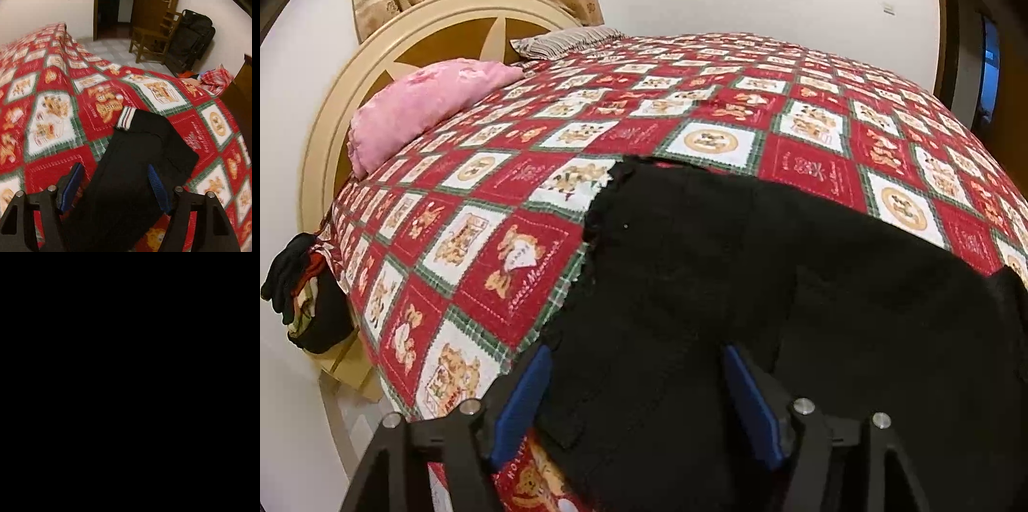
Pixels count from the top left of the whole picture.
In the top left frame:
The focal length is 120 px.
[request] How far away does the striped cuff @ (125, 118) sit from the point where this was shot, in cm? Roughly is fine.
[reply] 15 cm
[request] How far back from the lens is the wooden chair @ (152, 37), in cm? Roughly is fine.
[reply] 97 cm
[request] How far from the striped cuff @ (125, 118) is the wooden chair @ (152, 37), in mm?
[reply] 1407 mm
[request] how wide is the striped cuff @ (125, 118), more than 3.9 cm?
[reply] no
